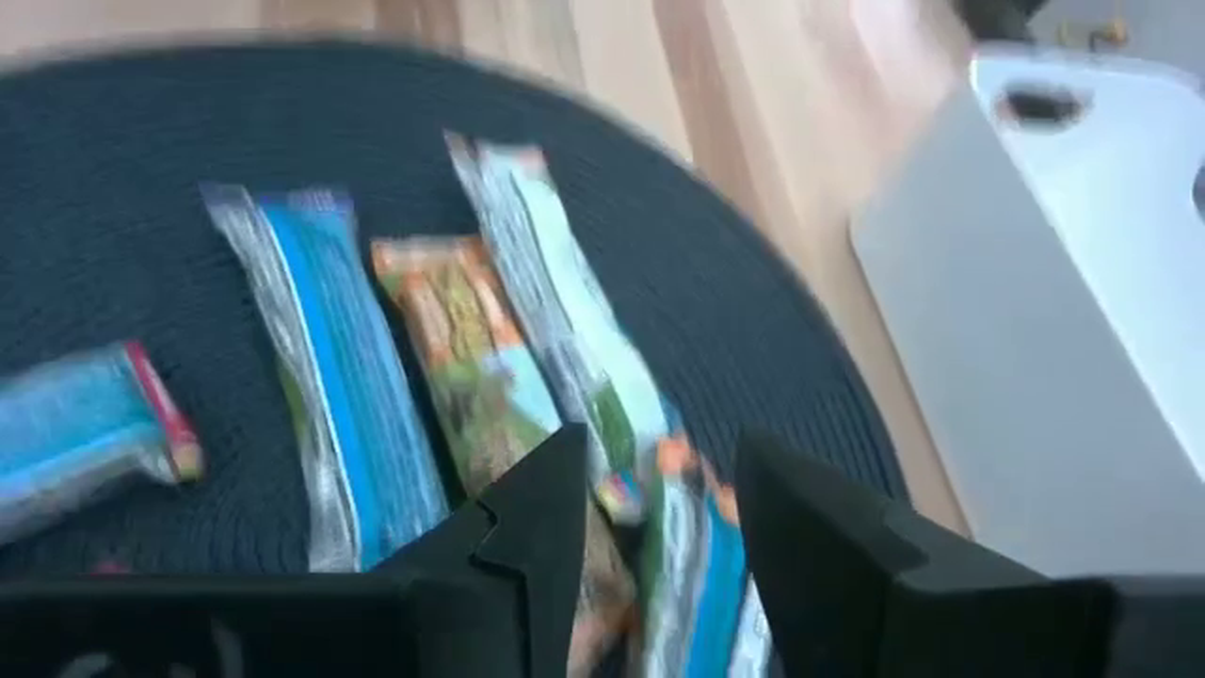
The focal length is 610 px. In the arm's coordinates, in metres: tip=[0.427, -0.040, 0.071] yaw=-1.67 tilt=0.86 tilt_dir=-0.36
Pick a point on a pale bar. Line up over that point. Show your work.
Pale bar: at (556, 322)
Going straight down, the gripper lands at: (557, 530)
Error right in the image ≈ -0.007 m
Error up in the image ≈ 0.061 m
Image right, in the arm's axes = (cos(yaw), sin(yaw)) = (cos(-1.67), sin(-1.67)) = (-0.099, -0.995)
Image up, in the arm's axes = (-sin(yaw), cos(yaw)) = (0.995, -0.099)
Move = error right × image right + error up × image up = -0.007 × (-0.099, -0.995) + 0.061 × (0.995, -0.099) = (0.061, 0.001) m
New position = tip + move = (0.427, -0.040) + (0.061, 0.001) = (0.488, -0.039) m
Distance to move = √(0.061² + 0.001²) = 0.061 m
Lined up already (within 0.02 m)? 0.061 ≥ 0.02, so no
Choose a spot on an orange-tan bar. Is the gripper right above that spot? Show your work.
Orange-tan bar: at (452, 339)
Going straight down, the gripper lands at: (557, 530)
Error right in the image ≈ -0.037 m
Error up in the image ≈ 0.050 m
Image right, in the arm's axes = (cos(yaw), sin(yaw)) = (cos(-1.67), sin(-1.67)) = (-0.099, -0.995)
Image up, in the arm's axes = (-sin(yaw), cos(yaw)) = (0.995, -0.099)
Move = error right × image right + error up × image up = -0.037 × (-0.099, -0.995) + 0.050 × (0.995, -0.099) = (0.053, 0.032) m
New position = tip + move = (0.427, -0.040) + (0.053, 0.032) = (0.480, -0.008) m
Distance to move = √(0.053² + 0.032²) = 0.062 m
Lined up (within 0.02 m)? 0.062 ≥ 0.02, so no
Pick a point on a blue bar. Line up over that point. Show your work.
Blue bar: at (322, 358)
Going straight down, the gripper lands at: (557, 530)
Error right in the image ≈ -0.071 m
Error up in the image ≈ 0.037 m
Image right, in the arm's axes = (cos(yaw), sin(yaw)) = (cos(-1.67), sin(-1.67)) = (-0.099, -0.995)
Image up, in the arm's axes = (-sin(yaw), cos(yaw)) = (0.995, -0.099)
Move = error right × image right + error up × image up = -0.071 × (-0.099, -0.995) + 0.037 × (0.995, -0.099) = (0.044, 0.067) m
New position = tip + move = (0.427, -0.040) + (0.044, 0.067) = (0.471, 0.027) m
Distance to move = √(0.044² + 0.067²) = 0.080 m
Lined up already (within 0.02 m)? 0.080 ≥ 0.02, so no
